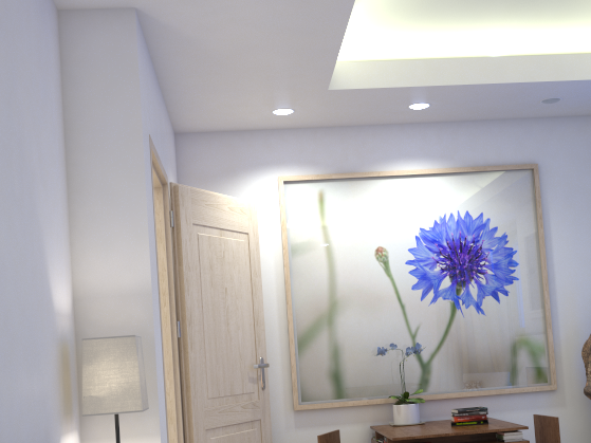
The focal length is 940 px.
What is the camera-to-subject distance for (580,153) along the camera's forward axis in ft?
19.9

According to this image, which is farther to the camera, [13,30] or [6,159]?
[13,30]

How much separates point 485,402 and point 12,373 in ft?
12.5

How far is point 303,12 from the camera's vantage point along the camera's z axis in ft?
13.2

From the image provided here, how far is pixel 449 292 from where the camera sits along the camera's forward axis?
19.3ft

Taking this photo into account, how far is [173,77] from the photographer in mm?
4812

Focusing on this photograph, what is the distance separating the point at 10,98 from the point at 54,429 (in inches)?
42.8

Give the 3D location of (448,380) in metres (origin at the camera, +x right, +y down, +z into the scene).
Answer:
(0.97, 1.00, 5.80)

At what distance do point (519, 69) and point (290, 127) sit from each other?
1.49 m

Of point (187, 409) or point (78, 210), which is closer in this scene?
point (78, 210)

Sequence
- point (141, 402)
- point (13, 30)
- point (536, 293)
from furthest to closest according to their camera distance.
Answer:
point (536, 293) > point (141, 402) > point (13, 30)

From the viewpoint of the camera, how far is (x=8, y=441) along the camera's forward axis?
8.34 ft

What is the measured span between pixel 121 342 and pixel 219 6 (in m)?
1.45

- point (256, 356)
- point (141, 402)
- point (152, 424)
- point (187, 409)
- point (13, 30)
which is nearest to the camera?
point (13, 30)

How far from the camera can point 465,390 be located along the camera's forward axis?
5798mm

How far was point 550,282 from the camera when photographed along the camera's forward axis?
5937 millimetres

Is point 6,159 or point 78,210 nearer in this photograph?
point 6,159

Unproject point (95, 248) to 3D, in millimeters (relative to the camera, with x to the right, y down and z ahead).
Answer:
(-779, 111, 3721)

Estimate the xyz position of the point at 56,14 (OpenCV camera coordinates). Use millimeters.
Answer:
(-932, -807, 3814)

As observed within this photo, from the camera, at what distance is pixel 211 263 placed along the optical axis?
5212 mm

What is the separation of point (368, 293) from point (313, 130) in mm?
1089

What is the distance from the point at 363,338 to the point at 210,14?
2.54 meters

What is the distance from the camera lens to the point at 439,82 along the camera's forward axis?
522cm
